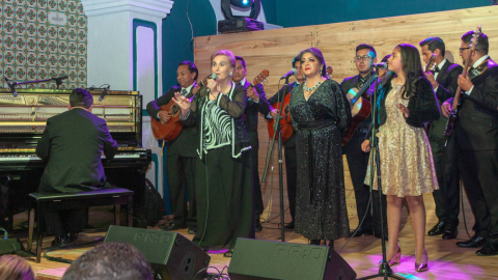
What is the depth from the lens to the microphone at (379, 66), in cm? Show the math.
Edges: (371, 65), (387, 66)
True size across the view ≈ 9.6 cm
Size in the image = sqrt((387 - 371)^2 + (66 - 65)^2) = 16 px
Focal length ≈ 510 px
Depth = focal length * true size / size in the image = 510 * 9.6 / 16 = 306.0 cm
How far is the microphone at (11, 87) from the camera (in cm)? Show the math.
Edges: (3, 75), (16, 96)
True size across the view ≈ 22.6 cm
Size in the image = sqrt((16 - 3)^2 + (96 - 75)^2) = 25 px
Depth = focal length * true size / size in the image = 510 * 22.6 / 25 = 461.0 cm
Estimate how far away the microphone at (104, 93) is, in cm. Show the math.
Edges: (103, 84), (102, 100)
True size across the view ≈ 16.3 cm
Size in the image = sqrt((103 - 102)^2 + (100 - 84)^2) = 16 px
Depth = focal length * true size / size in the image = 510 * 16.3 / 16 = 519.6 cm
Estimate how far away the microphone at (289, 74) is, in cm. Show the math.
Edges: (281, 79), (295, 69)
True size across the view ≈ 11.8 cm
Size in the image = sqrt((295 - 281)^2 + (79 - 69)^2) = 17 px
Depth = focal length * true size / size in the image = 510 * 11.8 / 17 = 354.0 cm
